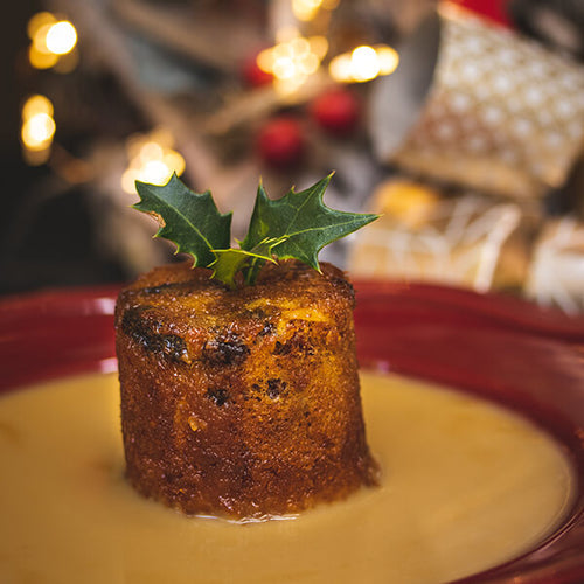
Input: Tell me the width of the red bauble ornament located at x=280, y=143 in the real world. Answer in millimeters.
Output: 24 millimetres
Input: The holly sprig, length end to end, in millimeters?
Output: 67 millimetres
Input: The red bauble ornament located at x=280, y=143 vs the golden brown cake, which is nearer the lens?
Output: the golden brown cake
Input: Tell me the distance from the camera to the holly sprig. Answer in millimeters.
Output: 354 millimetres
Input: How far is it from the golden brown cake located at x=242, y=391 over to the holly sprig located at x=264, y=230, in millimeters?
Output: 47 millimetres
